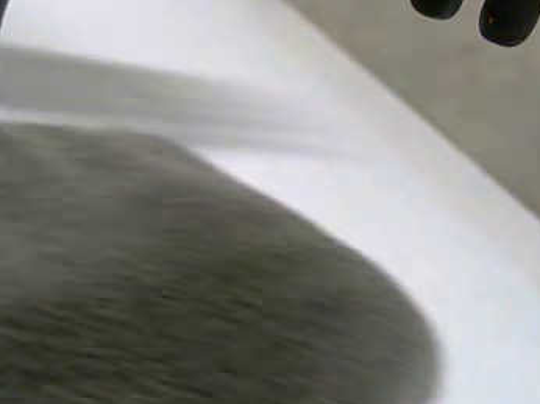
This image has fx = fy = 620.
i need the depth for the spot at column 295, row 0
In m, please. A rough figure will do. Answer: about 0.91 metres
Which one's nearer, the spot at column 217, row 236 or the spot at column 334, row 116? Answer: the spot at column 217, row 236
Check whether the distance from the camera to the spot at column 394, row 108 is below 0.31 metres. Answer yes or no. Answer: no
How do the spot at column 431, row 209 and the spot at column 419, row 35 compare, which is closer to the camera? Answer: the spot at column 431, row 209
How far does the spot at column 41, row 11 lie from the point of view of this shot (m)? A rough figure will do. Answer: about 0.48 metres
